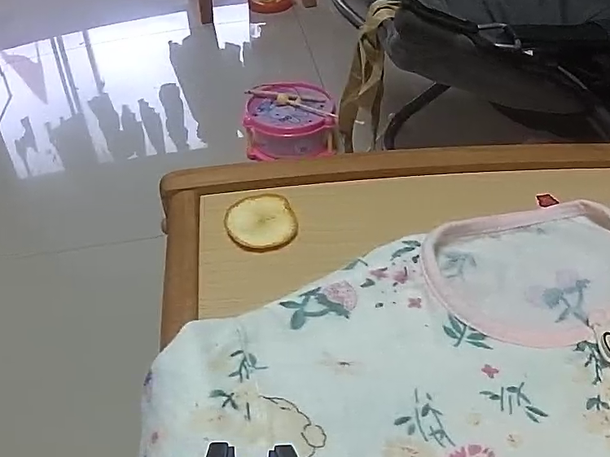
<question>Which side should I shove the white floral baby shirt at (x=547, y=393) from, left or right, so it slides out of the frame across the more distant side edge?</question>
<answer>right</answer>
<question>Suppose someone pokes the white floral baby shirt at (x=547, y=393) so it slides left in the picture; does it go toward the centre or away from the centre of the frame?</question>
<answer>toward the centre</answer>
